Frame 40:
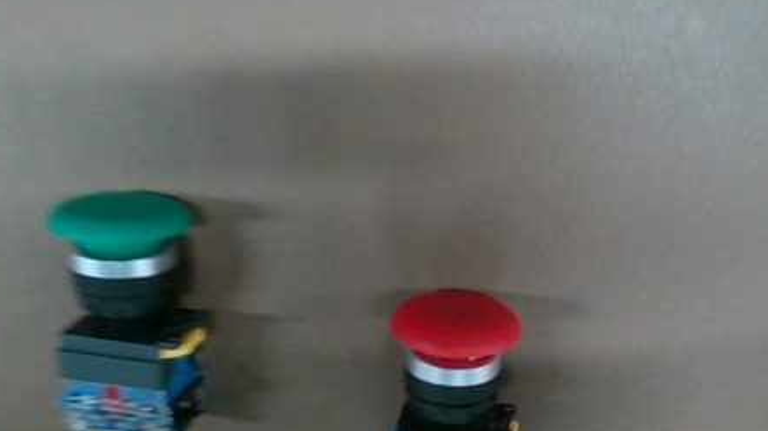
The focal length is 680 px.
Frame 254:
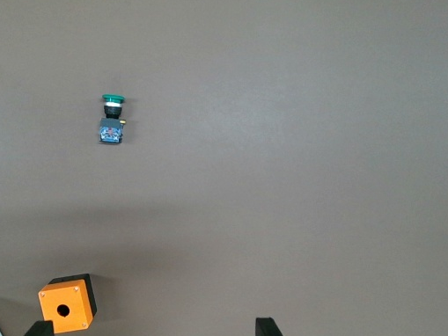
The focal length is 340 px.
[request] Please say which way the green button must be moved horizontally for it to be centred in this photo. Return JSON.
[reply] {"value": "right"}
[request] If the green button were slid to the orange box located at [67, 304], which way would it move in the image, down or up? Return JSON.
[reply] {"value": "down"}
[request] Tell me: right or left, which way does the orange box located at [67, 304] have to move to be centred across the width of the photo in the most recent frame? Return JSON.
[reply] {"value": "right"}
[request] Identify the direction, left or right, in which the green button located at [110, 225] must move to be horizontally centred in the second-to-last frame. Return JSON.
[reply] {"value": "right"}
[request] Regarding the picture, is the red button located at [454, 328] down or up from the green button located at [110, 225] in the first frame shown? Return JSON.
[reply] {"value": "down"}
